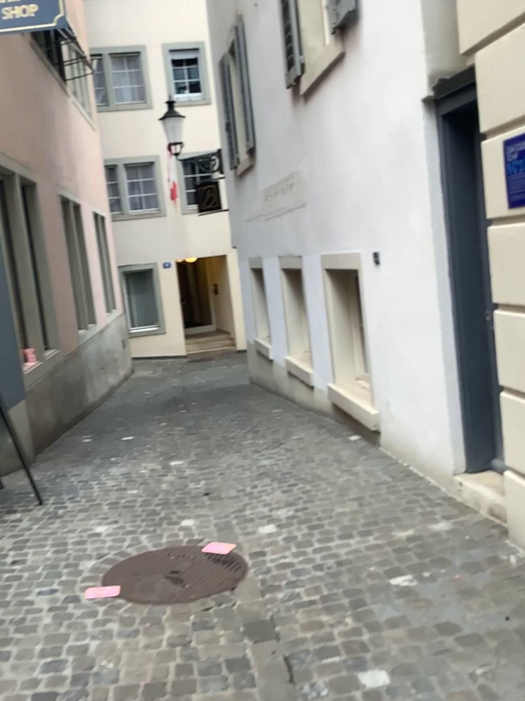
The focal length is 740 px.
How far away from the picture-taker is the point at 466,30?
3.17 m

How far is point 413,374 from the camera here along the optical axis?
456 centimetres

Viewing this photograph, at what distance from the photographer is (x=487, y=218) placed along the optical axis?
3.14 metres

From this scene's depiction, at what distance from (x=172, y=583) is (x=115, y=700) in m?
0.94

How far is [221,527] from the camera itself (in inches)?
166

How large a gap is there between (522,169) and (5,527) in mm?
3427

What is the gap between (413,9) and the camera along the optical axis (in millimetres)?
3883

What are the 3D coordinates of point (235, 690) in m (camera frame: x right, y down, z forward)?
(-0.09, 1.18, 2.62)

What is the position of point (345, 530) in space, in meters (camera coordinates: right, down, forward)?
(0.43, 0.94, 3.93)

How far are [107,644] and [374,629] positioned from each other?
3.43 feet

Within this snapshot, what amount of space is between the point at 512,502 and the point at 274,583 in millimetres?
1130

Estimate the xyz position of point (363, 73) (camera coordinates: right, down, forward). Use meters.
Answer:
(0.63, -1.73, 4.60)

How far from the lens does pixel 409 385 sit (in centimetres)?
464

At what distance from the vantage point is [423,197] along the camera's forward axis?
4068 mm

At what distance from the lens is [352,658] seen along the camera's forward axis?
108 inches

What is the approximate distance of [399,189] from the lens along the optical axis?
14.1 feet
